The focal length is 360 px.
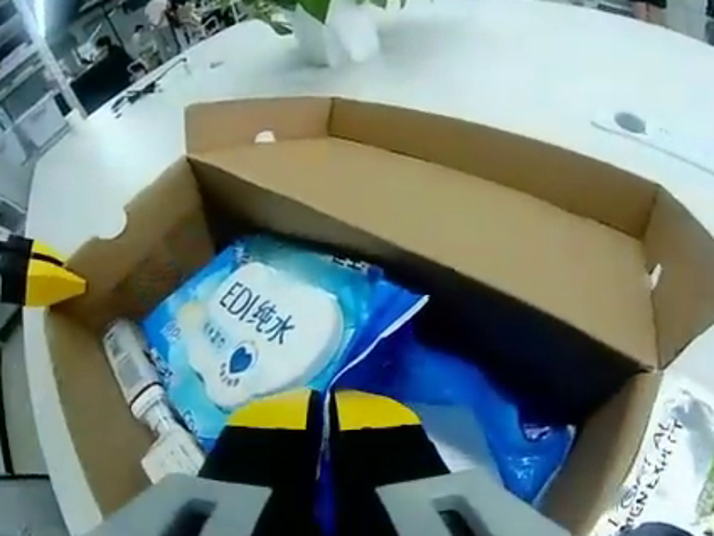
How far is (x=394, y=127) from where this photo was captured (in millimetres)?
281

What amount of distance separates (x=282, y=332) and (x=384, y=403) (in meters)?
0.062

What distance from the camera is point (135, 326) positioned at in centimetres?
23.1

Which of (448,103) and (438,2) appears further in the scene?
(438,2)

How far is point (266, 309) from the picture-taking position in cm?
16.0

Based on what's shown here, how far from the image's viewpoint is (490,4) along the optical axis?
637 millimetres

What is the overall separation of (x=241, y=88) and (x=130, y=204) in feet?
1.546

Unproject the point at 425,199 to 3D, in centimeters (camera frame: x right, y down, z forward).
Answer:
(3.6, -3.5, 18.0)

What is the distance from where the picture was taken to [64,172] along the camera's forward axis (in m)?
0.647

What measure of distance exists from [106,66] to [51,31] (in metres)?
4.079

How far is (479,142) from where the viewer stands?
0.238m

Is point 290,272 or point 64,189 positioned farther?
point 64,189

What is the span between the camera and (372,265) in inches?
5.89

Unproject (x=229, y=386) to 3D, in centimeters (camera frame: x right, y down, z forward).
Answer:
(-5.4, 5.3, 14.3)

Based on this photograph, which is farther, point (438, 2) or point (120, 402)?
point (438, 2)

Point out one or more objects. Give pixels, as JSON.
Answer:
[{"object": "printed leaflet", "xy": [682, 493]}]

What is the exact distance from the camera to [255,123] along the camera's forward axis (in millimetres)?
268

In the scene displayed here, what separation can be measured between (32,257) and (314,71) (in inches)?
20.21
